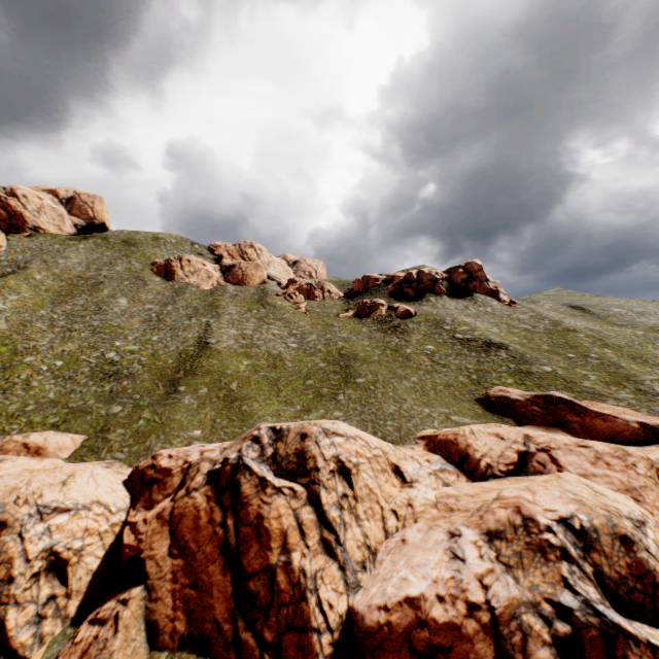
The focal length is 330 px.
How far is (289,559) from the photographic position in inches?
659

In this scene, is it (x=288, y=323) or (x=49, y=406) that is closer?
(x=49, y=406)

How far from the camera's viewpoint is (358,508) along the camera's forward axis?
19.7 m

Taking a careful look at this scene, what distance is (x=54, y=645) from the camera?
16.1 metres

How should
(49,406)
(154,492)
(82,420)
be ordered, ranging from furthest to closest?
1. (49,406)
2. (82,420)
3. (154,492)

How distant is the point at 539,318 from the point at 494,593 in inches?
2123

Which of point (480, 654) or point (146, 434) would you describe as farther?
point (146, 434)

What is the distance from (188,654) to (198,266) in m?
70.4

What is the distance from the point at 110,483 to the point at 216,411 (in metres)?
13.1

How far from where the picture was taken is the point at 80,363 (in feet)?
140

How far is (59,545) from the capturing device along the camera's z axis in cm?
1758

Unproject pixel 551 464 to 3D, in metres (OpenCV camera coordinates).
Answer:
(16.52, 10.08, 24.53)

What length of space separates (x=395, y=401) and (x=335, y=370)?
10.4m

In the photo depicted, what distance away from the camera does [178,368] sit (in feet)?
139

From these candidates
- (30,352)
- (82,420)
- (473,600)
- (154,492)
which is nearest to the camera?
(473,600)

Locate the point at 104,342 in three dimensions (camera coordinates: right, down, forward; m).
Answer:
(-32.39, 1.85, 47.44)

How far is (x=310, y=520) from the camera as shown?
1819cm

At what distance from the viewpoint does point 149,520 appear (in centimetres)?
1917

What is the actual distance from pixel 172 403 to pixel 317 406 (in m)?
15.7

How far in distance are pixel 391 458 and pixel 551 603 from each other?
1182cm

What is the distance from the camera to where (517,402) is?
33.9 meters

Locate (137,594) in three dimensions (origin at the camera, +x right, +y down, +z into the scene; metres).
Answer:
(-9.71, 13.40, 16.66)

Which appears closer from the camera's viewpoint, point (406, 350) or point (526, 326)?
point (406, 350)
